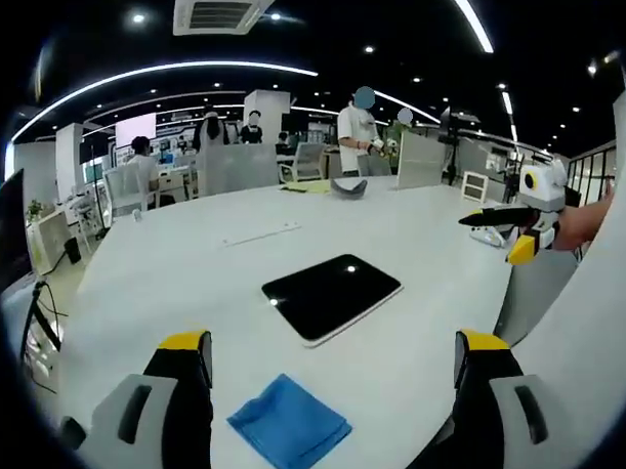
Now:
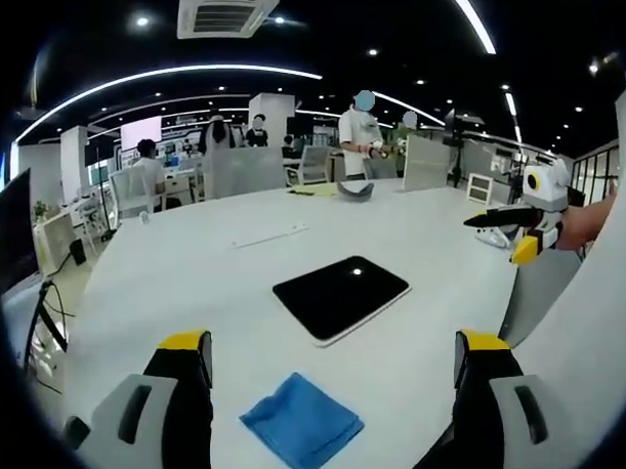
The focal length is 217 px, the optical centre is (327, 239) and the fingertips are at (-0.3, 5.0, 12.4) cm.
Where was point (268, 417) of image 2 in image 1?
[255, 419]
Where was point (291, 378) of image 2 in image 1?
[278, 380]
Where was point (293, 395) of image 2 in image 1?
[280, 398]
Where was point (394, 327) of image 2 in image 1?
[386, 327]
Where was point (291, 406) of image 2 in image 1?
[278, 409]
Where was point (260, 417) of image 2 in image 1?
[247, 419]
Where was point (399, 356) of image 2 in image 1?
[390, 357]
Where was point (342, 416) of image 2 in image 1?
[330, 419]
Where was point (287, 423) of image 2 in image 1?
[273, 426]
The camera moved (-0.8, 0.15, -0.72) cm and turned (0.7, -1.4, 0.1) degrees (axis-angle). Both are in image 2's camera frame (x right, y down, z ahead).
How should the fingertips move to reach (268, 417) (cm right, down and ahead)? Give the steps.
Same point in image 1: (255, 419)
Lens distortion: too large to triangulate
Depth ≈ 16.5 cm
Right of the camera ≈ -6.2 cm
Down from the camera ≈ 18.8 cm
From the fingertips = (right, down, depth) - fingertips = (-6.2, 18.8, 16.5) - (-0.3, 5.0, 12.4) = (-5.9, 13.8, 4.1) cm
Between the fingers? no
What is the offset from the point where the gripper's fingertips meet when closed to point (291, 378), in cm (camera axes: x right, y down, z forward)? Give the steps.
Same point in image 1: (278, 380)
Lens distortion: too large to triangulate
Depth ≈ 21.3 cm
Right of the camera ≈ -4.2 cm
Down from the camera ≈ 16.2 cm
From the fingertips = (right, down, depth) - fingertips = (-4.2, 16.2, 21.3) - (-0.3, 5.0, 12.4) = (-3.9, 11.2, 8.9) cm
Between the fingers? no
